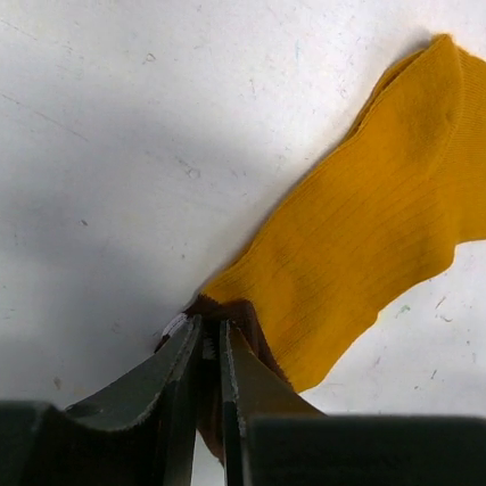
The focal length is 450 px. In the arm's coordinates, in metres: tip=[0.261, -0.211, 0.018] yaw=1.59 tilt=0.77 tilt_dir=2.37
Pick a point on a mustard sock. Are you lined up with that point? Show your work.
Mustard sock: at (460, 153)
Where the gripper would land if lowered straight down: (204, 325)
Error right in the image ≈ 0.132 m
Error up in the image ≈ 0.050 m
Image right, in the arm's axes = (cos(yaw), sin(yaw)) = (cos(1.59), sin(1.59)) = (-0.019, 1.000)
Image up, in the arm's axes = (-sin(yaw), cos(yaw)) = (-1.000, -0.019)
Move = error right * image right + error up * image up = 0.132 * (-0.019, 1.000) + 0.050 * (-1.000, -0.019) = (-0.053, 0.131) m
Target = tip + move = (0.261, -0.211) + (-0.053, 0.131) = (0.208, -0.080) m
Length of the move = sqrt((-0.053)^2 + 0.131^2) = 0.141 m
Lined up (within 0.02 m)? 0.141 >= 0.02, so no
